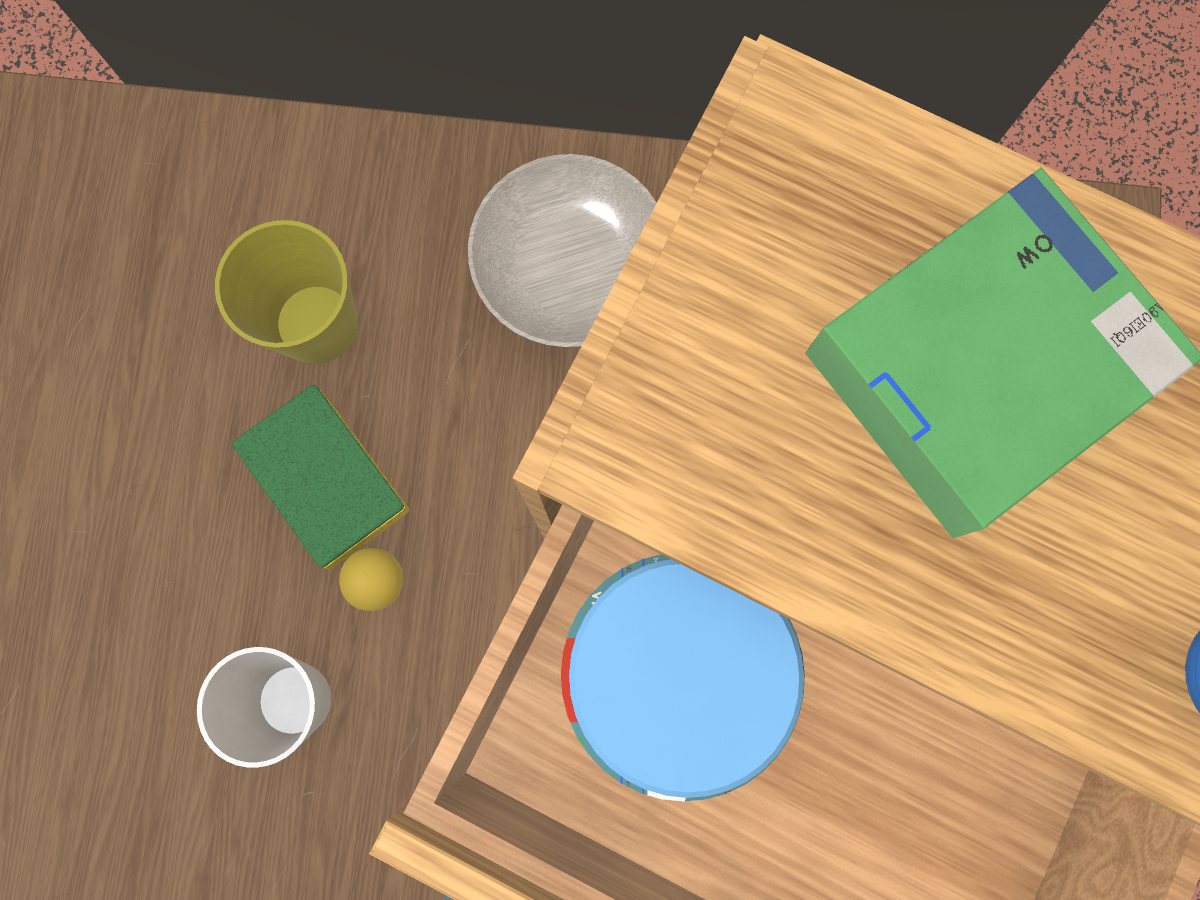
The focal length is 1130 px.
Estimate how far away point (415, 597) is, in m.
0.790
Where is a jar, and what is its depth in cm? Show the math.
Position in the image: (680, 681)
Edge pixels: (628, 786), (727, 588)
Apparent size = sqrt((727 - 628)**2 + (786 - 588)**2) = 221 px
True size ~ 7.5 cm
Distance from the camera = focal length * true size / apparent size = 1130 * 7.5 / 221 = 38.3 cm
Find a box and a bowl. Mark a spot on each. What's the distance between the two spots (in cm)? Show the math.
Box: pixel (1001, 355), depth ~ 35.8 cm
Bowl: pixel (555, 244), depth ~ 82.9 cm
Difference across the image ~ 20.0 cm
Depth difference = 82.9 - 35.8 = 47.1 cm
Distance = sqrt(difference across the image**2 + depth difference**2) = sqrt(20.0**2 + 47.1**2) = 51.2 cm
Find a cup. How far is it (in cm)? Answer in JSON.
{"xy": [261, 706], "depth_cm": 77.3}
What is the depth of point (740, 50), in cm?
41.2
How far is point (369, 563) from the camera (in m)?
0.753
